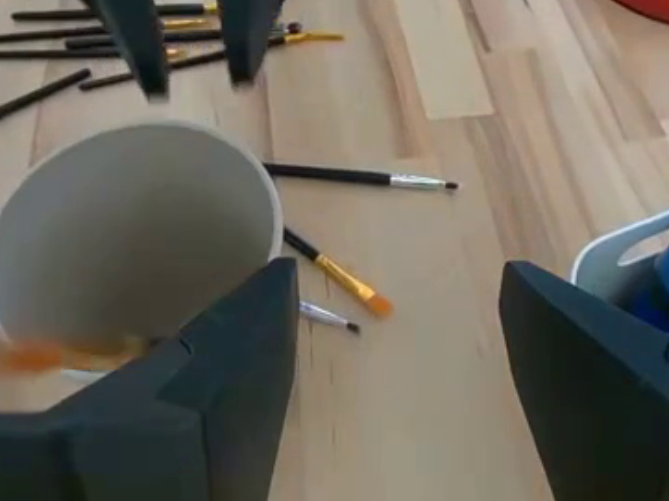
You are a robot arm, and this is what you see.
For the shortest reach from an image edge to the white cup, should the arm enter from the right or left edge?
left
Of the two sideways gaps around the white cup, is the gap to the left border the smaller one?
yes
